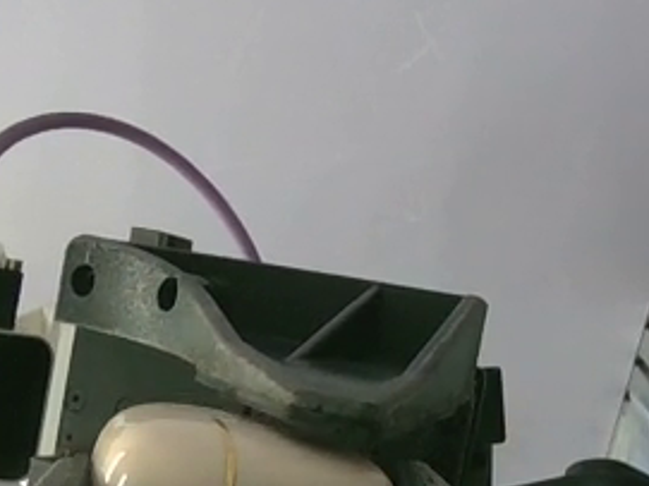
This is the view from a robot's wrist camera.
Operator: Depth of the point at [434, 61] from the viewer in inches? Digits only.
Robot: 26.2
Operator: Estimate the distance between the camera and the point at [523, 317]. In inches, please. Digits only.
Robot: 28.2
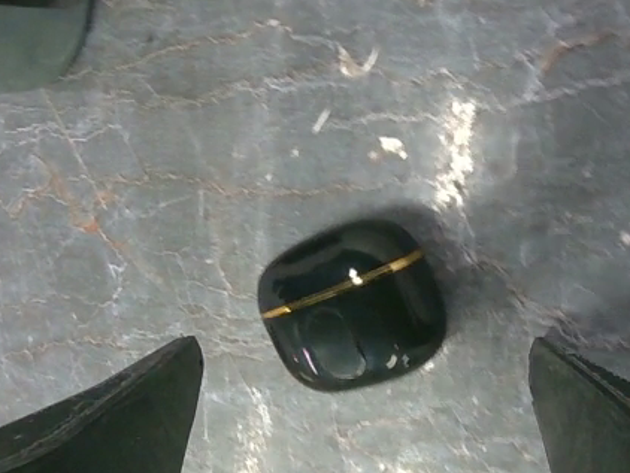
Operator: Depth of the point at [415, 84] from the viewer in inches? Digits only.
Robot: 5.9
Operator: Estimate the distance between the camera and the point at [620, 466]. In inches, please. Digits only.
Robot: 3.5
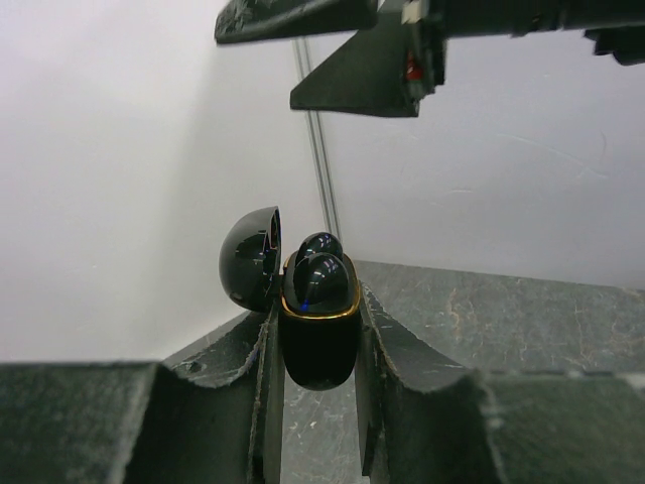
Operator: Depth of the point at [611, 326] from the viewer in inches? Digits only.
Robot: 22.5
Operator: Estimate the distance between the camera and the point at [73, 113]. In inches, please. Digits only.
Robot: 23.7
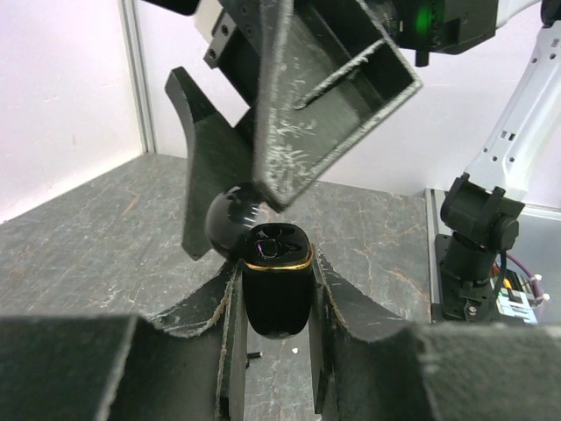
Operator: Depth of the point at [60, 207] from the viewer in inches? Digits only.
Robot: 25.3
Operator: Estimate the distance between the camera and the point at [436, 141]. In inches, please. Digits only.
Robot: 28.5
